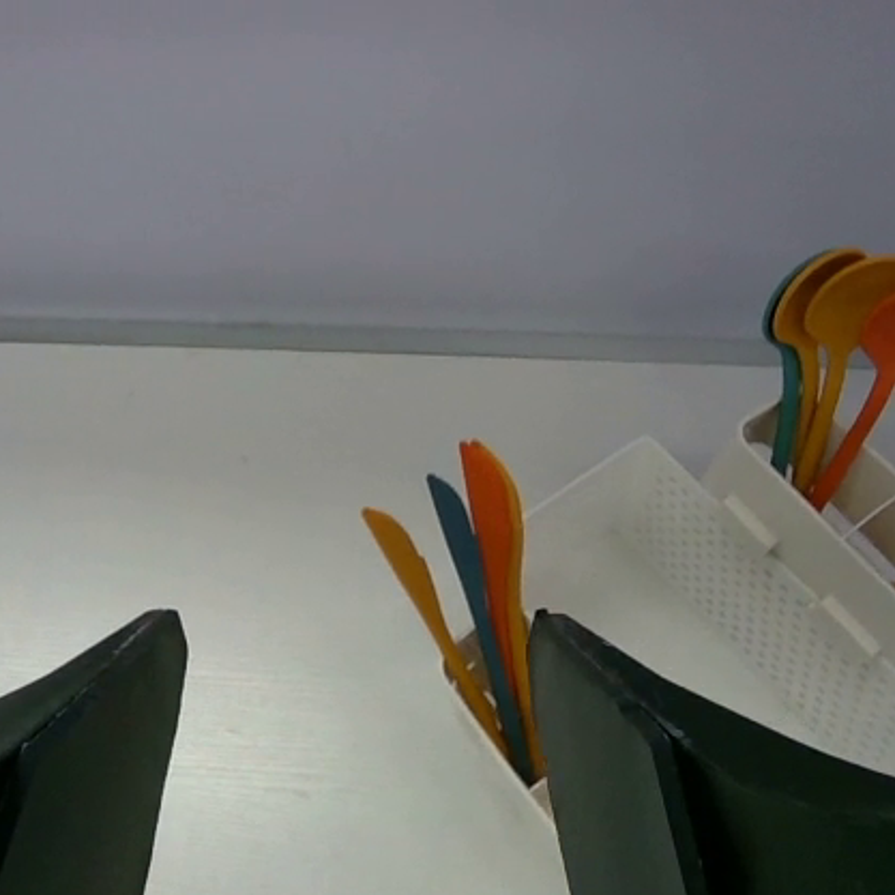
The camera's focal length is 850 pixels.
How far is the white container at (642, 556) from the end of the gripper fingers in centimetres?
37.9
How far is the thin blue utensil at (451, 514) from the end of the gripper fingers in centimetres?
15.9
